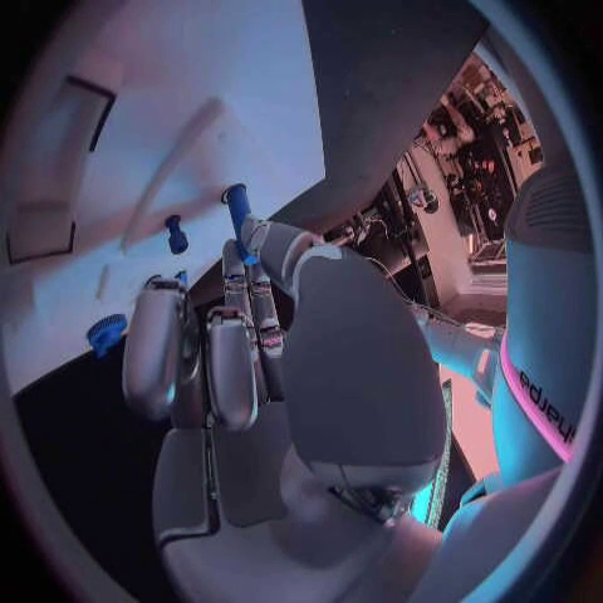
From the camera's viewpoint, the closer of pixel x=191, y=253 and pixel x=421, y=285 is pixel x=191, y=253.
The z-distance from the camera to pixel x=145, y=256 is eleven centimetres.
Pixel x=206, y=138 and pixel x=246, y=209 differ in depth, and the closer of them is pixel x=206, y=138.
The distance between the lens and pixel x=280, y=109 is eight centimetres.
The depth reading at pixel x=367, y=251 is one hundred thirty-two centimetres.
